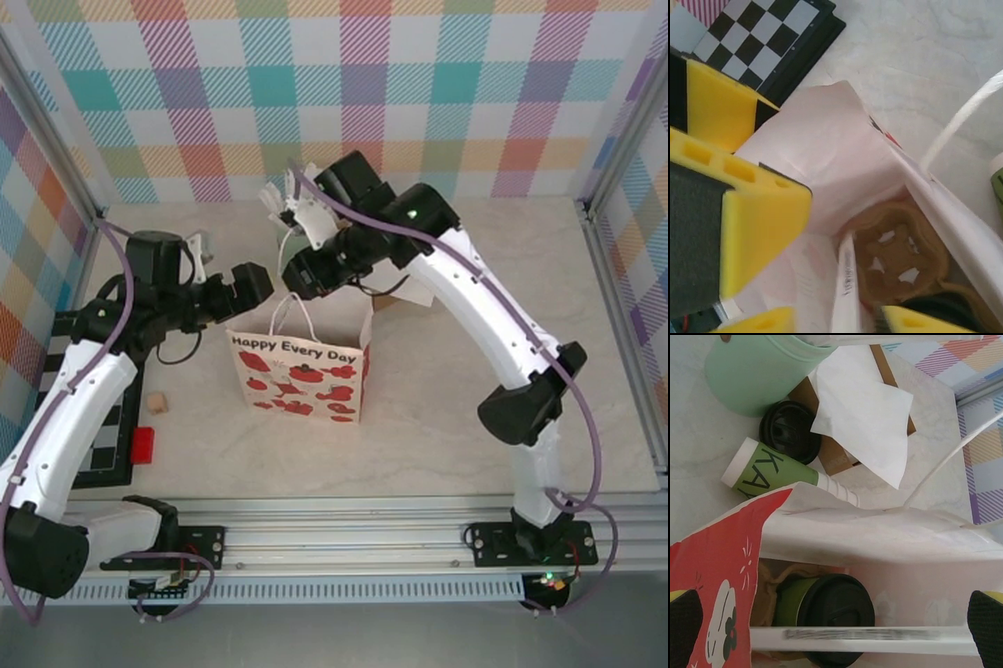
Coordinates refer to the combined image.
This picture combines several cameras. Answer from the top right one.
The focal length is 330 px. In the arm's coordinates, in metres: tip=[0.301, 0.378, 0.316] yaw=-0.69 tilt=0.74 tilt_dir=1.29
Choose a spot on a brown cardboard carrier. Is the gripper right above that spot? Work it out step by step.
Brown cardboard carrier: at (893, 253)
Spot straight below the gripper: (924, 284)
Error right in the image ≈ -0.036 m
Error up in the image ≈ 0.035 m
Image right, in the arm's axes = (cos(yaw), sin(yaw)) = (cos(-0.69), sin(-0.69)) = (0.771, -0.637)
Image up, in the arm's axes = (-sin(yaw), cos(yaw)) = (0.637, 0.771)
Move = error right × image right + error up × image up = -0.036 × (0.771, -0.637) + 0.035 × (0.637, 0.771) = (-0.005, 0.050) m
Goal = tip + move = (0.301, 0.378) + (-0.005, 0.050) = (0.296, 0.428) m
Distance to move = √((-0.005)² + 0.050²) = 0.050 m
Lined up (within 0.02 m)? 0.050 ≥ 0.02, so no
